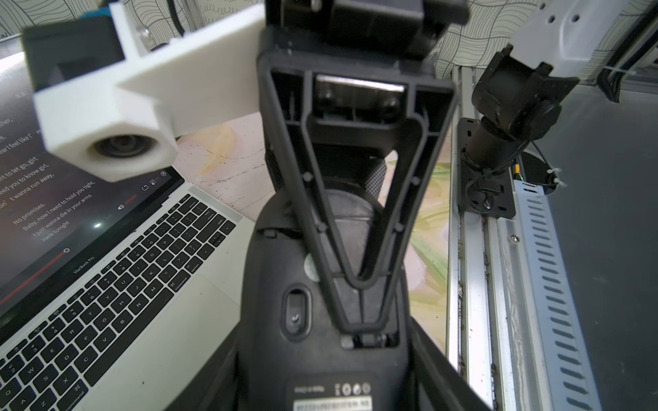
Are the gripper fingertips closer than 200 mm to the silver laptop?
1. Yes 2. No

2

